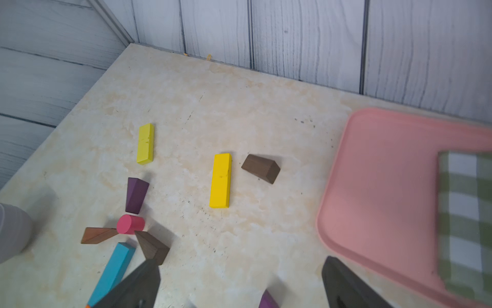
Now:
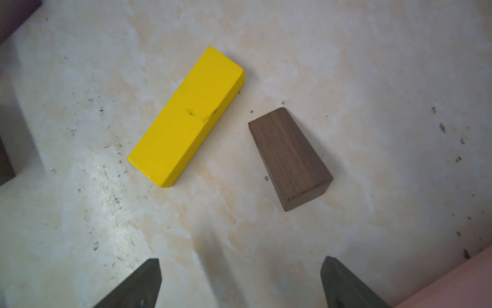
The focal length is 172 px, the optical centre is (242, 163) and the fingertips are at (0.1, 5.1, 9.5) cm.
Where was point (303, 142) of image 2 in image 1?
[261, 158]
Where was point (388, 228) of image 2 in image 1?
[309, 162]
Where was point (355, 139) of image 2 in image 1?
[278, 145]
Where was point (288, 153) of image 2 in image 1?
[259, 164]
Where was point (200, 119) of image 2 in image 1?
[225, 176]
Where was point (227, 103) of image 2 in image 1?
[230, 165]
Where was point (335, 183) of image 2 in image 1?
[282, 163]
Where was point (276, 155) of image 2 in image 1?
[255, 168]
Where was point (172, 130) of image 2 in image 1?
[218, 186]
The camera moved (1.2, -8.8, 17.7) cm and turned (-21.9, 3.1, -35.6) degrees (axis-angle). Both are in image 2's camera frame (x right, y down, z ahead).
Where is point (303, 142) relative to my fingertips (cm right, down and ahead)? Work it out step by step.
Match in image 1: (261, 158)
Lens distortion: small
With the camera's turn undone = (261, 158) rotated by (21.9, -3.1, 35.6) degrees = (273, 103)
Disparity in y = 103 − 142 = -39 px
Pixels from centre = 103 − 163 = -60 px
Depth = (focal length × move down − pixels from centre × move ahead) / disparity = (172 × (-8.8) − (-60) × 17.7) / (-39) = (-1513.6 − (-1062)) / (-39) = -451.6 / (-39) = 11.6 cm
Right of the camera = (x − centre x) × depth / focal length = (303 − 242) × 11.6 / 172 = 4.1 cm
Down from the camera = (y − centre y) × depth / focal length = (142 − 163) × 11.6 / 172 = -1.4 cm
Offset = (right, down, depth) − fingertips = (4.1, -1.4, 11.6) − (0.1, 5.1, 9.5) = (4.0, -6.5, 2.1) cm
Between the fingers? no
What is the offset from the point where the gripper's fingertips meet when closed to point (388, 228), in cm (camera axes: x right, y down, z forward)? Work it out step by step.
Match in image 1: (309, 162)
Lens distortion: small
With the camera's turn undone = (309, 162) rotated by (21.9, -3.1, 35.6) degrees = (309, 137)
Disparity in y = 137 − 228 = -91 px
Pixels from centre = 137 − 163 = -26 px
Depth = (focal length × move down − pixels from centre × move ahead) / disparity = (172 × (-8.8) − (-26) × 17.7) / (-91) = (-1513.6 − (-460.2)) / (-91) = -1053.4 / (-91) = 11.6 cm
Right of the camera ≈ 9.8 cm
Down from the camera ≈ 4.0 cm
Offset = (right, down, depth) − fingertips = (9.8, 4.0, 11.6) − (0.1, 5.1, 9.5) = (9.7, -1.1, 2.1) cm
Between the fingers? no
